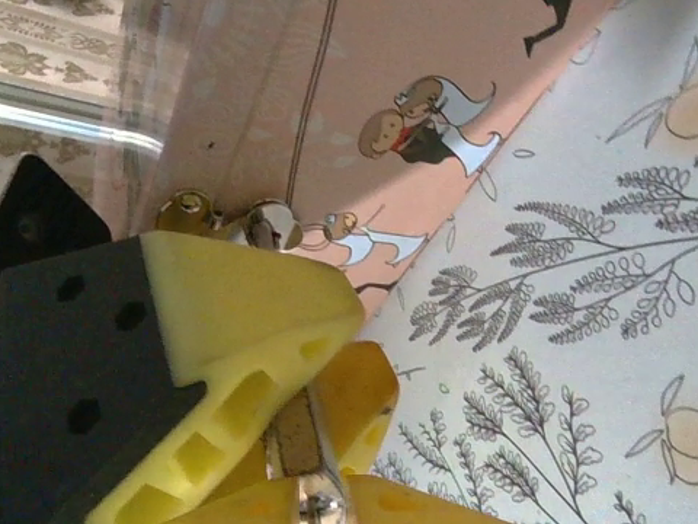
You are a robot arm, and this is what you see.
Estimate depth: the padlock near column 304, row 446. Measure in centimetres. I'd say 9.5 centimetres.
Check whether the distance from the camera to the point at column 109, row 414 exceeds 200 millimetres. no
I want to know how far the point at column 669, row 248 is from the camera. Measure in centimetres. Looks like 11.3 centimetres.
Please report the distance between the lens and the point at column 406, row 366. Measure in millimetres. Roughly 181 millimetres.
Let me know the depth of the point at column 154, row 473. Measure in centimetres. I'd estimate 8.2 centimetres.
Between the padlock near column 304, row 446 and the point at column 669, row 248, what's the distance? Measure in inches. Estimated: 3.1 inches.
